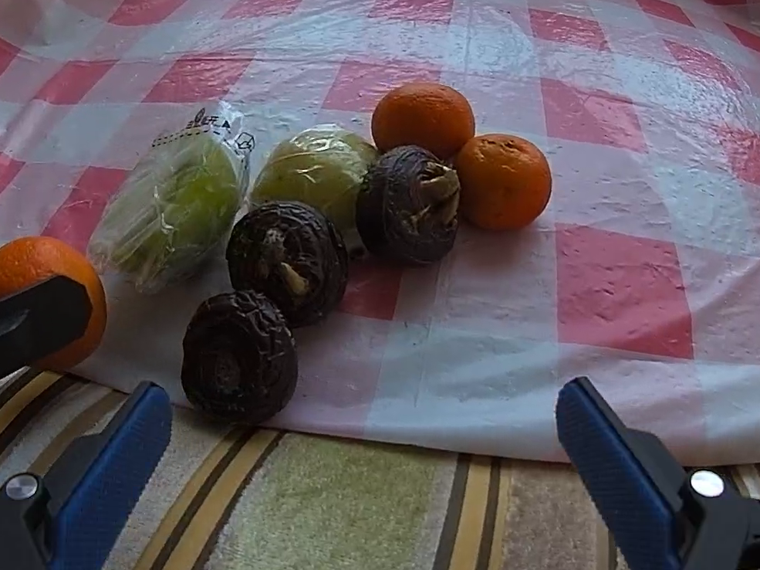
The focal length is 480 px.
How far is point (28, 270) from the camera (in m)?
0.113
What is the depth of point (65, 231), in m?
0.191
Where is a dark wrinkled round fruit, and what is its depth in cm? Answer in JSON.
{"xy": [283, 252], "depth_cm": 14.1}
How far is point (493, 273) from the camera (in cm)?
16.9
